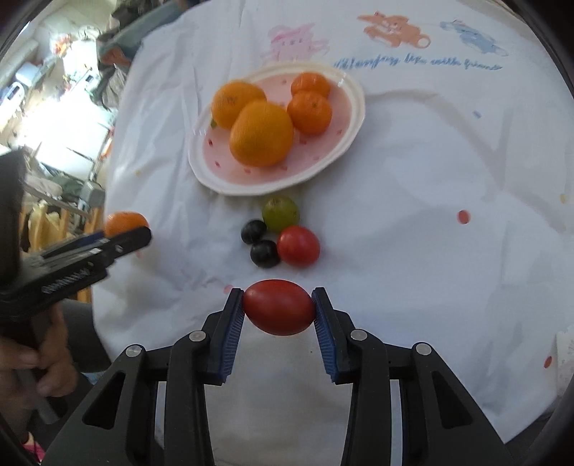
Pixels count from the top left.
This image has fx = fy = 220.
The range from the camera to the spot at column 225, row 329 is 8.1 centimeters.
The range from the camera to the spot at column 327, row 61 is 21.8 centimeters.
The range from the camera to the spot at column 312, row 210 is 18.0 centimeters.
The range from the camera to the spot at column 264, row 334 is 15.8 centimeters.
